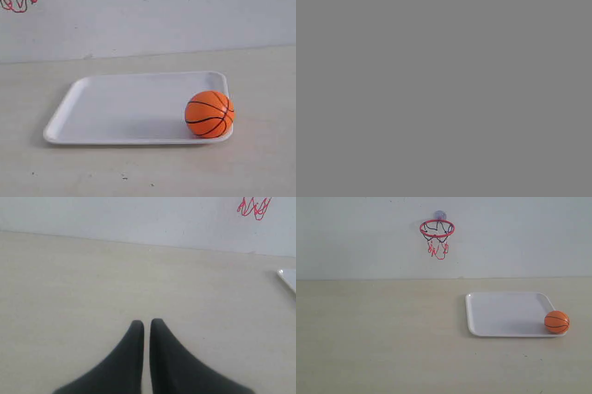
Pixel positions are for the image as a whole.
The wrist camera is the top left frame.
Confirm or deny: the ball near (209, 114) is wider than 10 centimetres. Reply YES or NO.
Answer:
NO
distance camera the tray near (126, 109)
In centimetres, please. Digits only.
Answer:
50.3
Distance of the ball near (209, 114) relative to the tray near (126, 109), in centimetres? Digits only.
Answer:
15.9
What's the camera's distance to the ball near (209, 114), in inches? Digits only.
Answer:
15.0
